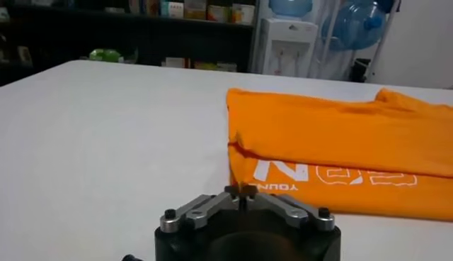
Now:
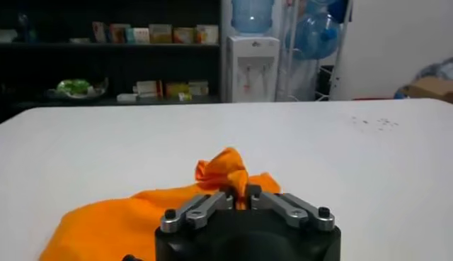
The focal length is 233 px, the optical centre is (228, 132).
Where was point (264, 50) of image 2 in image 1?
[300, 35]
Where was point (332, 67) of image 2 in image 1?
[368, 61]
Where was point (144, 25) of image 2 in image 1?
[179, 0]
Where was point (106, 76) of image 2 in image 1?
[136, 49]
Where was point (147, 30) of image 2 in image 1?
[182, 4]
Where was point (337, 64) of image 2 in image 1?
[375, 59]
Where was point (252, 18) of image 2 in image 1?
[291, 0]
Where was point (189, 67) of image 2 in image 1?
[219, 47]
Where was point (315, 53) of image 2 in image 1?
[354, 42]
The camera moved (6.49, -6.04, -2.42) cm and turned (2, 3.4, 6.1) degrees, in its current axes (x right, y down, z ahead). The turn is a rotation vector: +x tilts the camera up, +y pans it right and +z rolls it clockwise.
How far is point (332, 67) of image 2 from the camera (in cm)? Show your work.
Match in image 1: (368, 61)
Lens distortion: small
Without the rotation = (368, 61) rotated by (-2, -3.4, -6.1) degrees = (341, 59)
Shift in x = 341 - 332 = 9 px, too small to triangulate
Estimated depth ~ 184.9 cm
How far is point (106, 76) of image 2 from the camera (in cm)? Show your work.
Match in image 1: (136, 49)
Lens distortion: small
Without the rotation = (136, 49) rotated by (-2, -3.4, -6.1) degrees = (113, 67)
Shift in y = 67 - 76 = -9 px, too small to triangulate
Estimated depth ~ 174.8 cm
